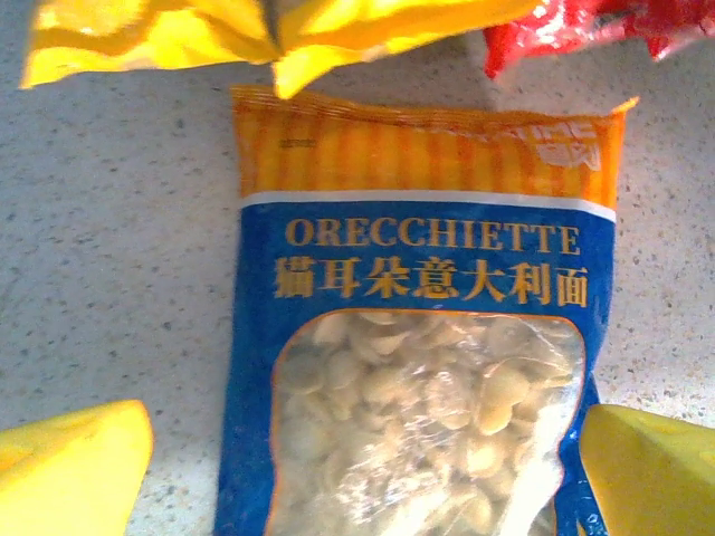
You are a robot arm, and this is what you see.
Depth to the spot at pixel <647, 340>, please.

21.7 cm

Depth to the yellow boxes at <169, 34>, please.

14.3 cm

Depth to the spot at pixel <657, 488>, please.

7.0 cm

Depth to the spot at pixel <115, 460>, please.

8.2 cm

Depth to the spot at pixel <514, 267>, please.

17.0 cm

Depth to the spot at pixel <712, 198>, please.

23.3 cm

